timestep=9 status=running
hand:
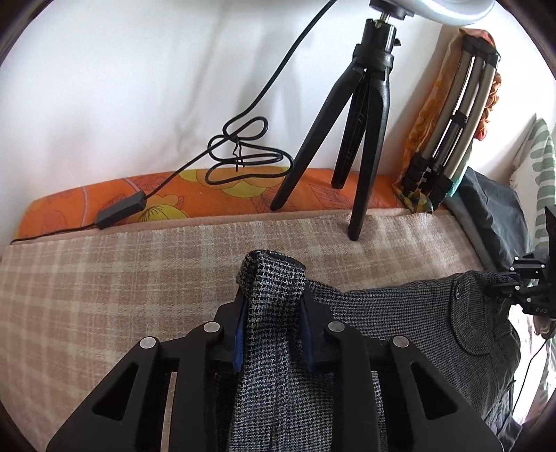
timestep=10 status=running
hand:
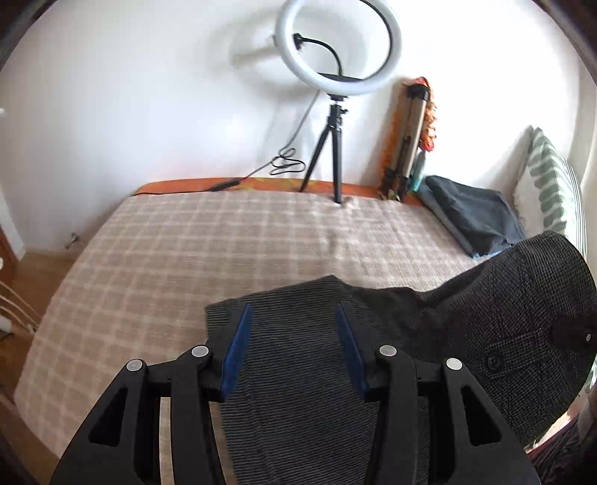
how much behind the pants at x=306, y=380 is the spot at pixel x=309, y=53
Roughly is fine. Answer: 7 inches
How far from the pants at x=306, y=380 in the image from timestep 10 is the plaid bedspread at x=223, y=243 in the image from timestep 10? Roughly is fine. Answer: 9 inches
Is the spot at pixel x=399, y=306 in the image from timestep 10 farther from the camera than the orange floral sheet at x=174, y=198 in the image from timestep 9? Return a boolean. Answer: True
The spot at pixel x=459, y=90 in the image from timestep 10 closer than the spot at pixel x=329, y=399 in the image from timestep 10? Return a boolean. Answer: False
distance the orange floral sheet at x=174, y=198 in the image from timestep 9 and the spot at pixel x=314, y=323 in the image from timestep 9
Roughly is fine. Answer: 8 inches
